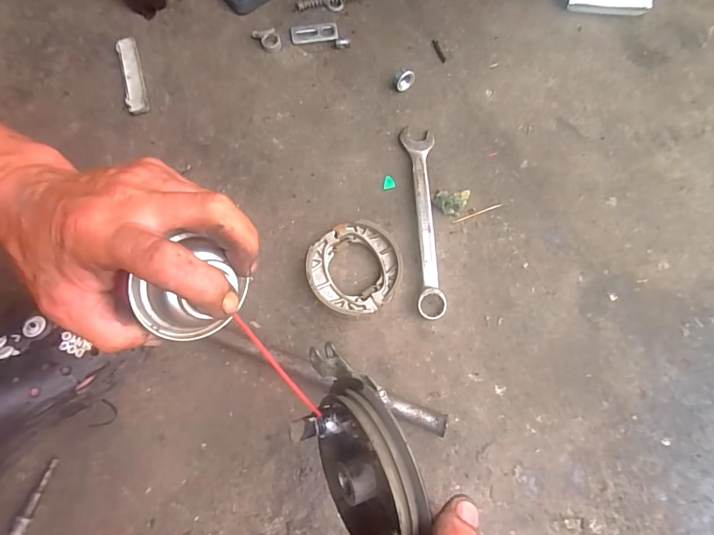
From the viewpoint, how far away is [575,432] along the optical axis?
416mm

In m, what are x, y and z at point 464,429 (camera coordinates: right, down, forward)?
(0.104, 0.158, 0.417)

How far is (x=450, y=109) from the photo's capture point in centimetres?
53.4

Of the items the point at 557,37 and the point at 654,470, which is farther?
the point at 557,37

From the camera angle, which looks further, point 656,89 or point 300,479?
point 656,89

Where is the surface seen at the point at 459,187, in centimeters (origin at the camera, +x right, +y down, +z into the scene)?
(11.9, -9.4, 50.2)

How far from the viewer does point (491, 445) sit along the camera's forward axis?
41.1 centimetres

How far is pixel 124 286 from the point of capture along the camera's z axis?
0.22 metres

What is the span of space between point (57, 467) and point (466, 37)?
2.187 ft

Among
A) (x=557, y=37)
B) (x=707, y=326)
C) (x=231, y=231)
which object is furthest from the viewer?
(x=557, y=37)

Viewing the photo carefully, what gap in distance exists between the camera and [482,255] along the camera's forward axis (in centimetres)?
47.6

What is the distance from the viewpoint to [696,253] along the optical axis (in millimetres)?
468

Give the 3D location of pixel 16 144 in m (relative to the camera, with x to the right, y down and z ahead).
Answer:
(-0.191, -0.069, 0.241)

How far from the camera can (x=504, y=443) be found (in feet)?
1.35

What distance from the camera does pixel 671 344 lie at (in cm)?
44.1

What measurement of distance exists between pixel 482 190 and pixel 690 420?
0.31 m

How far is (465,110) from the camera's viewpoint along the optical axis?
20.97 inches

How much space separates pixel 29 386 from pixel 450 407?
1.256ft

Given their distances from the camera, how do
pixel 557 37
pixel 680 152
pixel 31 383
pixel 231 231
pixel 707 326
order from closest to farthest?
pixel 231 231
pixel 31 383
pixel 707 326
pixel 680 152
pixel 557 37

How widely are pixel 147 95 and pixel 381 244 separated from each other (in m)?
0.36

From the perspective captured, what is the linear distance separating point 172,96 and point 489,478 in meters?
0.57

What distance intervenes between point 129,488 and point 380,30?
603 millimetres

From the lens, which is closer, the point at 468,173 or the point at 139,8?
the point at 468,173
